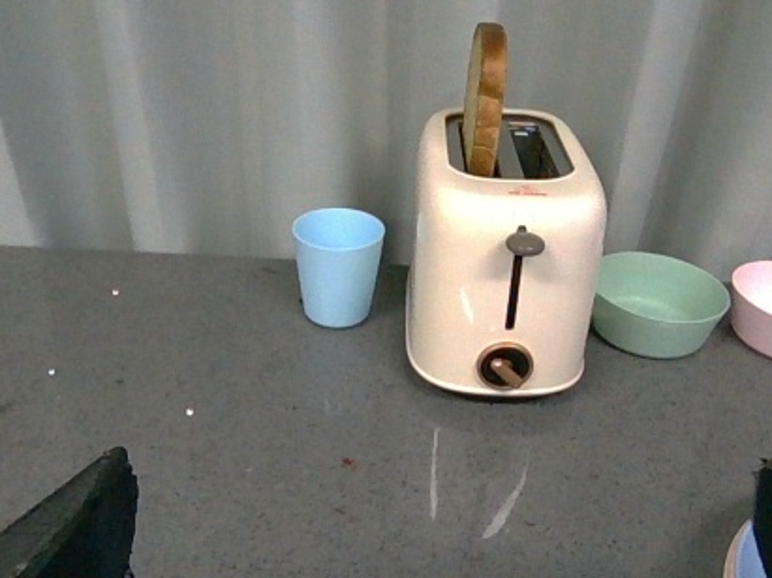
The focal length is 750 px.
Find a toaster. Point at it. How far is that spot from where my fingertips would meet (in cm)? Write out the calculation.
Where the fingertips would meet: pixel (440, 476), depth ≈ 10.2 cm
Toaster: pixel (508, 243), depth ≈ 47.5 cm
Ahead = object depth - fingertip depth = 47.5 - 10.2 = 37.3 cm
Right of the fingertips ≈ 7.5 cm
Down from the fingertips ≈ -6.9 cm
Total distance = sqrt(ahead^2 + right^2 + down^2) = sqrt(37.3^2 + 7.5^2 + (-6.9)^2) = 38.7 cm
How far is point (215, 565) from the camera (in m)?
0.434
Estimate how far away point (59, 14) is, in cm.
67.8
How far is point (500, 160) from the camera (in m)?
0.561
